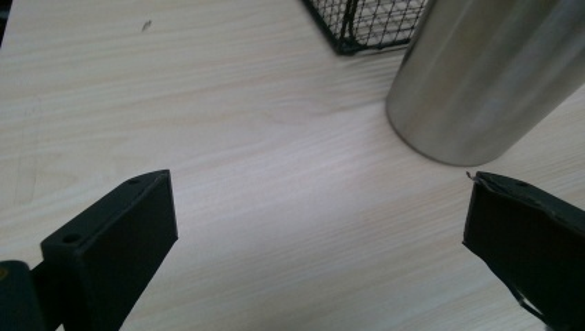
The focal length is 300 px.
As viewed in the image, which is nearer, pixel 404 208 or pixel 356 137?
pixel 404 208

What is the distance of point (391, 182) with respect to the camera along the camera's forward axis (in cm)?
18.9

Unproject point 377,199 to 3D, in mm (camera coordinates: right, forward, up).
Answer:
(52, 183, -20)

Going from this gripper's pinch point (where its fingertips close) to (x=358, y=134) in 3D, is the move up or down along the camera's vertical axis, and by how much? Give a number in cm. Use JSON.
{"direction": "up", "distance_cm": 2.9}

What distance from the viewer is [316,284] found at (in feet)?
0.507

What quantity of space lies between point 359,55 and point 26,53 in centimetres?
26.7

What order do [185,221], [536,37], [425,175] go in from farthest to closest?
[425,175], [185,221], [536,37]

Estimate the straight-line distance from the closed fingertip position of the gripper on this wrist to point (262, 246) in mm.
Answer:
67

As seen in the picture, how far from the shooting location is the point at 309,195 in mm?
182

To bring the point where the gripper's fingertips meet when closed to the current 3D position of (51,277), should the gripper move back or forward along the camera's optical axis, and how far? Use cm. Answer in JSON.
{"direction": "back", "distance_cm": 5.7}

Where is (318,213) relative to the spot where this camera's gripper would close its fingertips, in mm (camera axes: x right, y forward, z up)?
(5, 62, -20)

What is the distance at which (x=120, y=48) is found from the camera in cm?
24.3

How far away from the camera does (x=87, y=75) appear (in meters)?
0.225

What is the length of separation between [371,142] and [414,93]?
0.041 metres

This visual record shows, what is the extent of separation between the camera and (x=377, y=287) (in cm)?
15.4

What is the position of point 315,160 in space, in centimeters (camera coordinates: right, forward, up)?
(1.5, 19.5, 0.3)

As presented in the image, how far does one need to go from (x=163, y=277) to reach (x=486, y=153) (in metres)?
0.203

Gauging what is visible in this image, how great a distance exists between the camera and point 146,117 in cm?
20.6

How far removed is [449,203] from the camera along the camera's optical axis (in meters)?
0.182

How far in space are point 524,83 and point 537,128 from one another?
0.096 metres

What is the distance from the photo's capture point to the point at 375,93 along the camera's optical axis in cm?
23.0

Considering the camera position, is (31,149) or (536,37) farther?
(31,149)

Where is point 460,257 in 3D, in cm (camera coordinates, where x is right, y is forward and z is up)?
(9.3, 16.4, -5.1)

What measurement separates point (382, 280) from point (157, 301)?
0.114 meters

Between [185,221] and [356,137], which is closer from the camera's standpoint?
[185,221]

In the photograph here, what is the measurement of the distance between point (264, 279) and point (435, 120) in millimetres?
135

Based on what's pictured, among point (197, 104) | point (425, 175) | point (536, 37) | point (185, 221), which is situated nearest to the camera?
point (536, 37)
